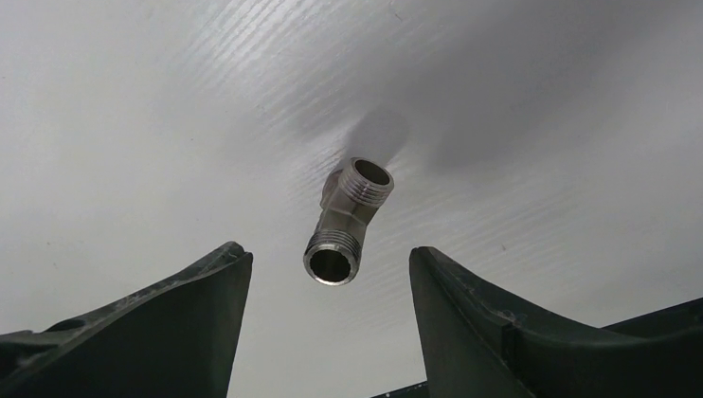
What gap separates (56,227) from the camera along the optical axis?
0.764 feet

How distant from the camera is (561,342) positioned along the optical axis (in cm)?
6.1

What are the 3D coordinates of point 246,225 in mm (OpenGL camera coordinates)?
(-54, -13, -209)

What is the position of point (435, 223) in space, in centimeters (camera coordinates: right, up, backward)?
(3.9, -1.1, -19.1)

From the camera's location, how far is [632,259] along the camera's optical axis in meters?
0.185

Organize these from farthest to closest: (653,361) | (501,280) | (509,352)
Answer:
(501,280) → (509,352) → (653,361)

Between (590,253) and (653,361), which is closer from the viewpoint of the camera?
(653,361)

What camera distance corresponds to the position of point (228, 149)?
0.187 m

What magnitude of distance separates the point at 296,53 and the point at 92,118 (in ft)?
0.356

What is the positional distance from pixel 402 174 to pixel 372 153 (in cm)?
1.6

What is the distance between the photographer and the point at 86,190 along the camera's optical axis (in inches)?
8.45

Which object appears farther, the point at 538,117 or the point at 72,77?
the point at 72,77

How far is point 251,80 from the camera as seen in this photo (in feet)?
0.554

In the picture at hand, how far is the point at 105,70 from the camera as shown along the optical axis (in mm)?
176

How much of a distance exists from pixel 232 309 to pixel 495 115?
0.119 meters

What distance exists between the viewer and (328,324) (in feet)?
0.778

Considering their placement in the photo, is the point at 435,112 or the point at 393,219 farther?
the point at 393,219

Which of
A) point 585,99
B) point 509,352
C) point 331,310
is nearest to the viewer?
point 509,352

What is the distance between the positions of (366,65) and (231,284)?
0.095 m

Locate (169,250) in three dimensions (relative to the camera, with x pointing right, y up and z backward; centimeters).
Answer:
(-10.4, -2.9, -22.7)

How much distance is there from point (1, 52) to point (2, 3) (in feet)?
0.076

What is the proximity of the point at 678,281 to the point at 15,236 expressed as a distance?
0.361 m

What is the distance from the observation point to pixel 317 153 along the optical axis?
0.181 metres
